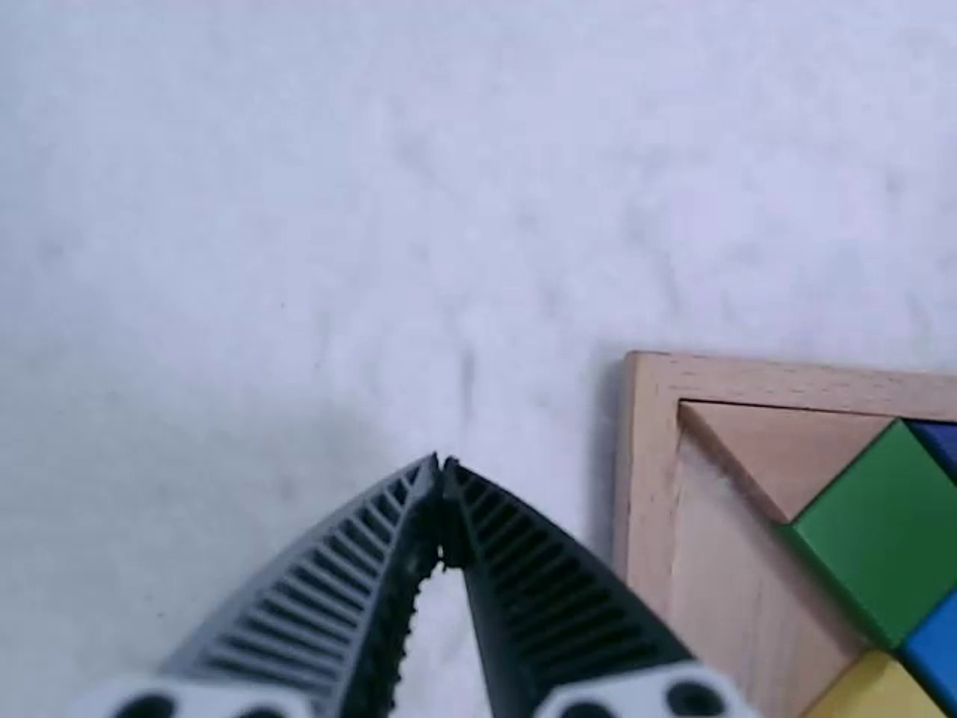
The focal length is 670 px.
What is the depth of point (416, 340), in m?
0.145
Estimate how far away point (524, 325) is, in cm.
14.8
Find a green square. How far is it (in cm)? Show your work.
Position in the image: (878, 531)
Edge pixels: (838, 479), (946, 593)
Apparent span = sqrt((946 - 838)^2 + (593 - 479)^2) = 157 px
Real span: about 3.4 cm
Depth = focal length * real span / apparent span = 670 * 3.4 / 157 = 14.5 cm
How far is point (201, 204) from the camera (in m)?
0.142
